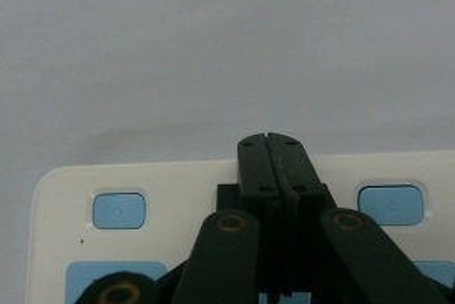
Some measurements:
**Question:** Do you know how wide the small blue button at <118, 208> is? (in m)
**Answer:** Roughly 0.01 meters.

